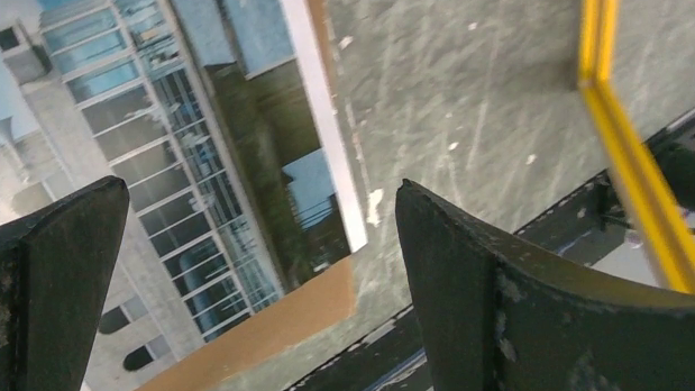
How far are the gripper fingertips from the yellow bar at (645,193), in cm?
The distance from the fingertips to the yellow bar at (645,193) is 31.0 cm.

